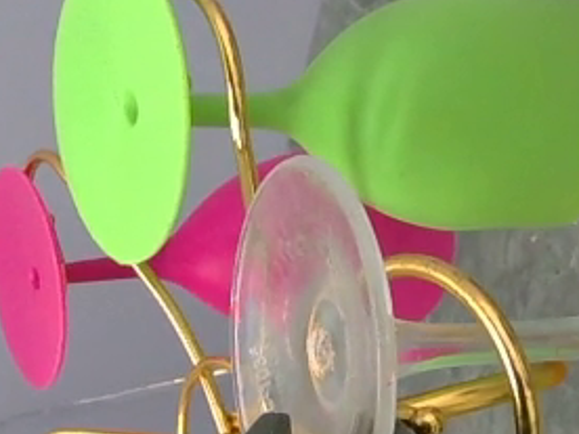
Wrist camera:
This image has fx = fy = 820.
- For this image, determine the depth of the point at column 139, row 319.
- Roughly 73.6 cm from the viewpoint.
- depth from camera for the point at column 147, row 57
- 19.6 cm.
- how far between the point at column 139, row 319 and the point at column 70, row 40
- Somewhere around 53.4 cm.
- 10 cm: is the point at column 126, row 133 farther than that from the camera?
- Yes
